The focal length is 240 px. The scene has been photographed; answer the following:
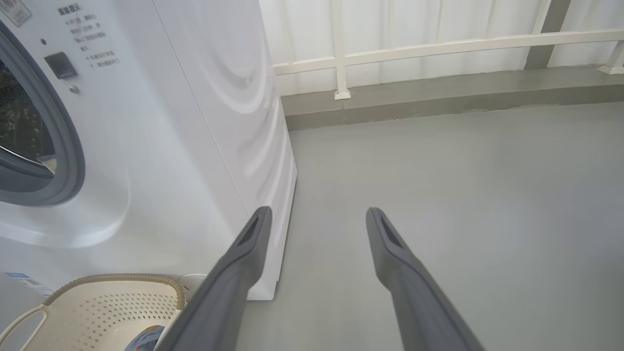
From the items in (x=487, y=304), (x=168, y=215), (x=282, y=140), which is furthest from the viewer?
(x=282, y=140)

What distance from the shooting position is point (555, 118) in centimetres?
83.6

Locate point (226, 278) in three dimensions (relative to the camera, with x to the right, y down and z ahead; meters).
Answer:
(-0.025, 0.025, 0.071)

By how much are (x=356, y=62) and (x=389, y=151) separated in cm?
44.9

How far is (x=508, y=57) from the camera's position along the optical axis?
105.1cm

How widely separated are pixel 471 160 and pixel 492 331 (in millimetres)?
518

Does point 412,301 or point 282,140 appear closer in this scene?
point 412,301

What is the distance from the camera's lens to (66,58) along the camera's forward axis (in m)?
0.211

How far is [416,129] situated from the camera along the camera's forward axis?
92.4 cm

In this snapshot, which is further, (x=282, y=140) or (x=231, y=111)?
(x=282, y=140)

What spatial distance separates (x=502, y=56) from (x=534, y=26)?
0.595 ft

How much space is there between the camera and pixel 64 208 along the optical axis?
355mm

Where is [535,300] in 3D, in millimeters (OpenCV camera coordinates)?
(409, 194, 419)

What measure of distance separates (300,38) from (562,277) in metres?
1.146

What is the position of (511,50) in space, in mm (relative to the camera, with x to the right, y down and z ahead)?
(900, -647, 1034)

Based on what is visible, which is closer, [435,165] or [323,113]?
[435,165]

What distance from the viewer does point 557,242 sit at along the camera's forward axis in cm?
49.4

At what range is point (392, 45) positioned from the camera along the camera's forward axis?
3.291 feet

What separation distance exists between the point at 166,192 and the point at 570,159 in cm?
101.9

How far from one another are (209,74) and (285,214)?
39.6 centimetres

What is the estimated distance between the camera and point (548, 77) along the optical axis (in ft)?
3.126

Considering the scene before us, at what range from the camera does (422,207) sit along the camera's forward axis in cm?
63.1

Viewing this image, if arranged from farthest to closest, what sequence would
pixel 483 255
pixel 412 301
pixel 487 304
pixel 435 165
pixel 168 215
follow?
pixel 435 165
pixel 483 255
pixel 487 304
pixel 168 215
pixel 412 301
